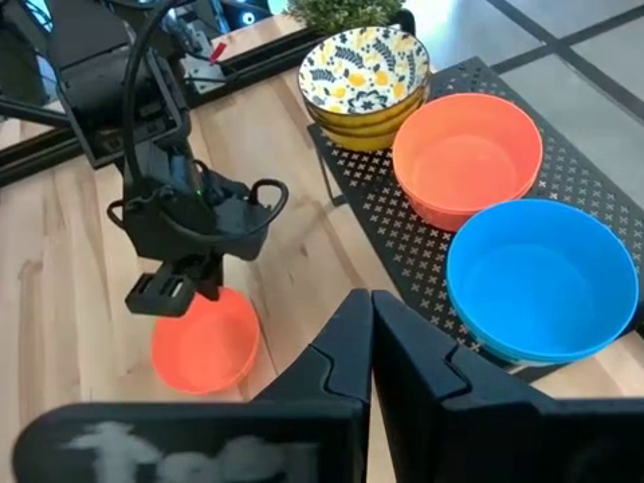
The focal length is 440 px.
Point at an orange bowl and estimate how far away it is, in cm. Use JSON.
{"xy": [468, 140], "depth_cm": 40.4}
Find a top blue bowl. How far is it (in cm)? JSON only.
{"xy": [541, 267], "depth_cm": 33.0}
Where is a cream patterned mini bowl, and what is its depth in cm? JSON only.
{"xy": [364, 74], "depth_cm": 44.5}
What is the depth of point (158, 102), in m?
0.329
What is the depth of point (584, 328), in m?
0.296
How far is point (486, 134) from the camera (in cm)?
39.4
